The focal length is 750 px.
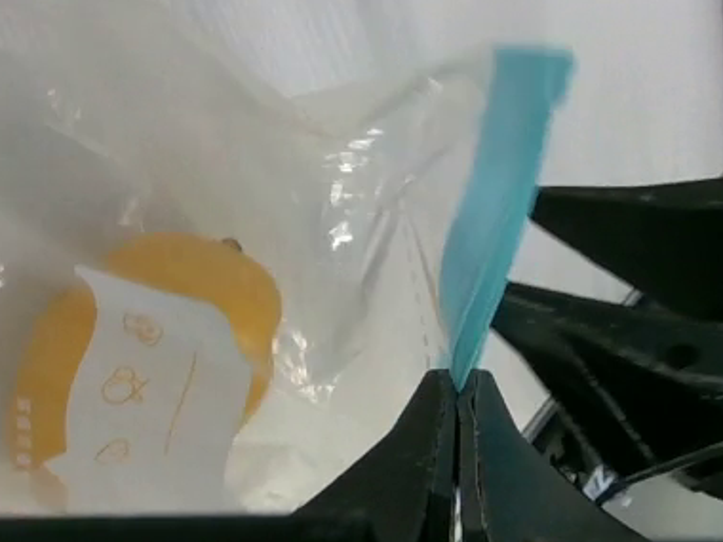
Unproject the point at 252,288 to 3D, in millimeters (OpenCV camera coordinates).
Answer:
(-38, 6, 272)

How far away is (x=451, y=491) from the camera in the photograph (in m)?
0.088

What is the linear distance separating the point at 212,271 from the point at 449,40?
16.3 cm

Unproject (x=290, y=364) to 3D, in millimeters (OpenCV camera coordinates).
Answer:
(-29, 38, 309)

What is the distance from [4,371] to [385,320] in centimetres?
16.0

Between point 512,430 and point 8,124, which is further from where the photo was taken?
point 8,124

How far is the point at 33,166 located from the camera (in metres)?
0.230

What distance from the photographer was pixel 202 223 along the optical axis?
27.1 centimetres

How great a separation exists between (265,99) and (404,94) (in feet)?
0.245

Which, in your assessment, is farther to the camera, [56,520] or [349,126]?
[349,126]

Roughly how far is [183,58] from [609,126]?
305 mm

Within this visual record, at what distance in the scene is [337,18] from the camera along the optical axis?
0.979 ft

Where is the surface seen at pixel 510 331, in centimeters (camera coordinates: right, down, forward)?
(4.7, 1.9, 22.8)

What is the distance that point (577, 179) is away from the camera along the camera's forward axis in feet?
1.475

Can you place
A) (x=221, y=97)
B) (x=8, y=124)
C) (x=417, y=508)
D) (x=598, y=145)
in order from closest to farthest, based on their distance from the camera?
(x=417, y=508)
(x=8, y=124)
(x=221, y=97)
(x=598, y=145)

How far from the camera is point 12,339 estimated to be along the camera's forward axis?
23.4 centimetres

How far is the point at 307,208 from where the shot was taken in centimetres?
30.2

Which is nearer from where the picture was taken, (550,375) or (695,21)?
(550,375)

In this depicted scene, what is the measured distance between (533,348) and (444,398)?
0.108m

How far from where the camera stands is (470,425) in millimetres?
110

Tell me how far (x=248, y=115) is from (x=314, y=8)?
0.051 metres

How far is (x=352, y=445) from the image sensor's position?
344mm

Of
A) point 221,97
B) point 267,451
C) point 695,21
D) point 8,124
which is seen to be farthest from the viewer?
point 695,21
